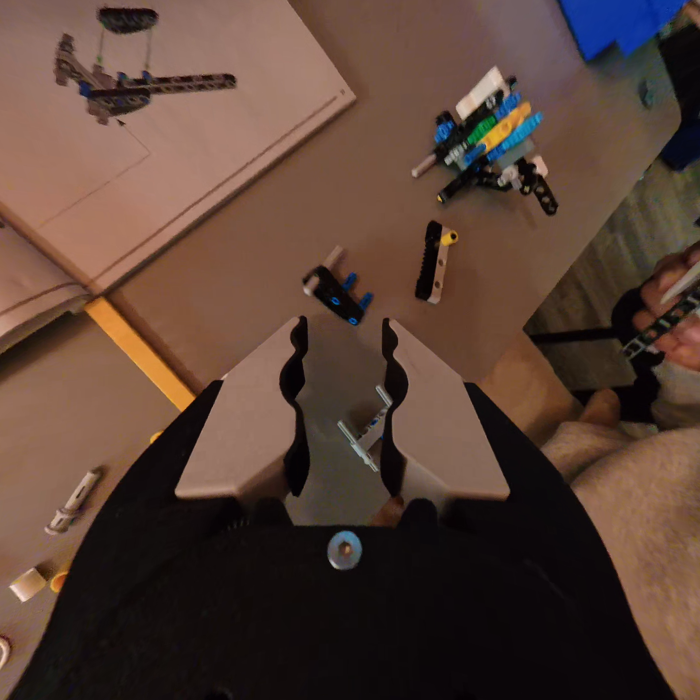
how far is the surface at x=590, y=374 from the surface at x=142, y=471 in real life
179.4 cm.
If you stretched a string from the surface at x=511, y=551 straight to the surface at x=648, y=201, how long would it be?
265.0 cm.
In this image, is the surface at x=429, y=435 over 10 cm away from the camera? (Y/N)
N.
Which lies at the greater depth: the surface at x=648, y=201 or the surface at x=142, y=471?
The surface at x=648, y=201.
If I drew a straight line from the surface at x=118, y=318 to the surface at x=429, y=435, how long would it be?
13.6 cm.
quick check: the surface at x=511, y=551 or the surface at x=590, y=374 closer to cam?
The surface at x=511, y=551.
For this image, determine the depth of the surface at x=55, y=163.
12.3 cm.
